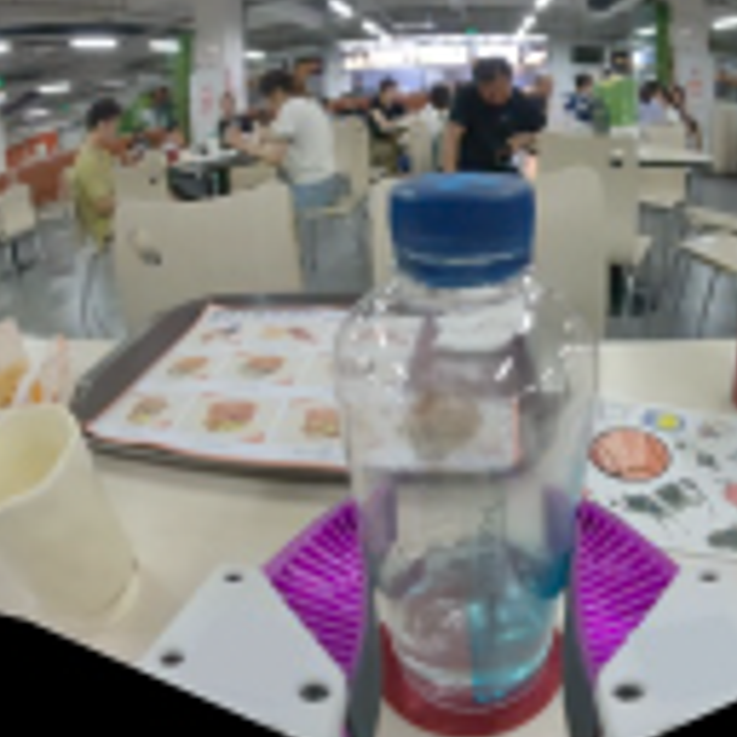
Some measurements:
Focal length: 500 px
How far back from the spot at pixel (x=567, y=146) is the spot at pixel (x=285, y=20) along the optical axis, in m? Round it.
4.9 metres
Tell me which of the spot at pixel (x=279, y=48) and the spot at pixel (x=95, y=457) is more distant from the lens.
The spot at pixel (x=279, y=48)
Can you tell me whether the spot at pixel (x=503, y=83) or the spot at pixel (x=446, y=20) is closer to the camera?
The spot at pixel (x=503, y=83)
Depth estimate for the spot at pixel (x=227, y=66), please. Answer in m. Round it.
5.8 metres
